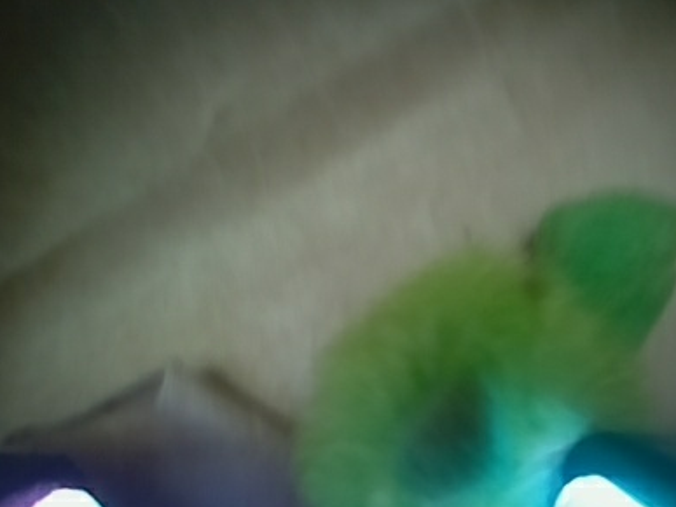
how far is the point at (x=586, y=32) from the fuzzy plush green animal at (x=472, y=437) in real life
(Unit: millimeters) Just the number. 64
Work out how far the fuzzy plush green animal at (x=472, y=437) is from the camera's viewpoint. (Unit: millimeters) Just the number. 83
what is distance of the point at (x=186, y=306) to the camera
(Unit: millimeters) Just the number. 87
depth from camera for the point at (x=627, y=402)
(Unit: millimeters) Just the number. 85
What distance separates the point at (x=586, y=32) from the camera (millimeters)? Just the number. 90
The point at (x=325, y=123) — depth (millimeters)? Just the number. 89
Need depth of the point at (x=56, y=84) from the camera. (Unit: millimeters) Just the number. 88
